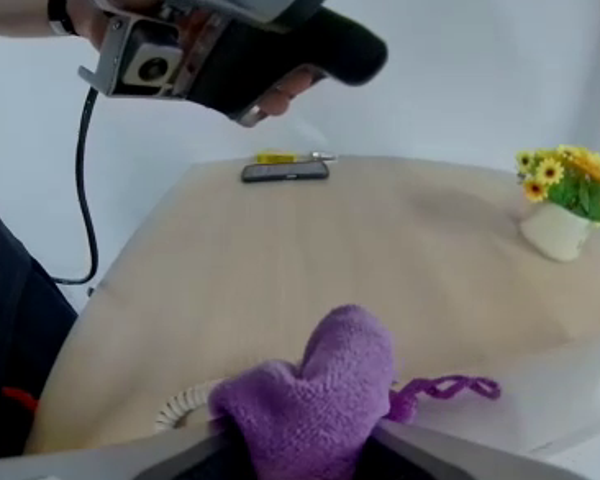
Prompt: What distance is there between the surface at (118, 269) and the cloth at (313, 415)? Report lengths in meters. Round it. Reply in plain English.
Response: Best guess: 0.33 m.

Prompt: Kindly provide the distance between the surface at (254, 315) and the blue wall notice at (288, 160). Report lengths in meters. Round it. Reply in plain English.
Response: I can't answer that: there isn't a blue wall notice in the photo.

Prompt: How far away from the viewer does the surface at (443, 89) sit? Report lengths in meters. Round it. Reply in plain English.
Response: I'd say 0.57 m.

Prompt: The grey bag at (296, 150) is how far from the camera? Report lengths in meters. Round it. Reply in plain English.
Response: I don't see a grey bag.

